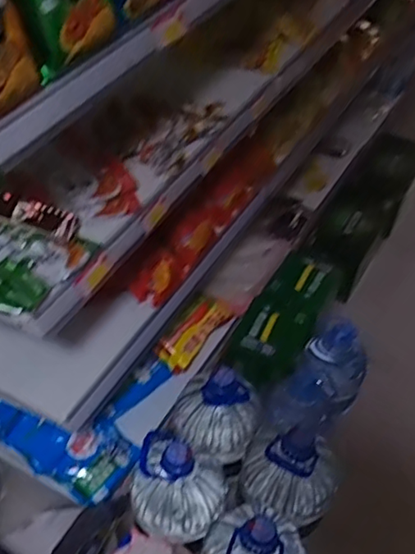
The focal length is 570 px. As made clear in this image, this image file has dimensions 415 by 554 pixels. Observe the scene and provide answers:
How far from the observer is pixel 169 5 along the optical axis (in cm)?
95.2

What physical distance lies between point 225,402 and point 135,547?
431 mm

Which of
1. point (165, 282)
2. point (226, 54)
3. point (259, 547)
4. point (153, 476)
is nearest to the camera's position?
point (259, 547)

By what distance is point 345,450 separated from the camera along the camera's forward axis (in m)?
2.15

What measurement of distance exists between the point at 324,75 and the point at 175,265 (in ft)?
3.10

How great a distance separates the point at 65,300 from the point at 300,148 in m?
1.32

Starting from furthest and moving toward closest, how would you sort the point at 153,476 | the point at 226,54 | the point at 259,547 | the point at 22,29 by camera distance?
the point at 226,54 → the point at 153,476 → the point at 259,547 → the point at 22,29

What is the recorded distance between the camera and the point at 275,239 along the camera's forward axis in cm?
198.1

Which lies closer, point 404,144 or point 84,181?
point 84,181

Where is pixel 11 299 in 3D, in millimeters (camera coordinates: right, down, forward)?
(-303, 36, 876)

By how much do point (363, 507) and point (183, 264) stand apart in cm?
131.5

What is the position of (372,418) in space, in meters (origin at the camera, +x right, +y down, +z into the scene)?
(0.623, 0.535, 2.146)

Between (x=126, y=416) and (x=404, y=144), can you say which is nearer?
(x=126, y=416)

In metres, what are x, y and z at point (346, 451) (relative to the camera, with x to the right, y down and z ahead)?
(0.533, 0.670, 2.153)

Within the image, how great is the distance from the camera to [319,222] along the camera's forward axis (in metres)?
2.19

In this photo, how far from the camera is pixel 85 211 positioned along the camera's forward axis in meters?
1.11

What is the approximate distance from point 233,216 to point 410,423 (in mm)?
1103

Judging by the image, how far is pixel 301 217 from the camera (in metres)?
2.09

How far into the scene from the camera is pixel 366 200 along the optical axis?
7.544ft

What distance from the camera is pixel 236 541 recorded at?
3.614ft

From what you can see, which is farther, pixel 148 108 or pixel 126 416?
pixel 126 416

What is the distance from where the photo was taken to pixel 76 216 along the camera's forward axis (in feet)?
3.58

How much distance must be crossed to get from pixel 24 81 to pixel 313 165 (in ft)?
6.32
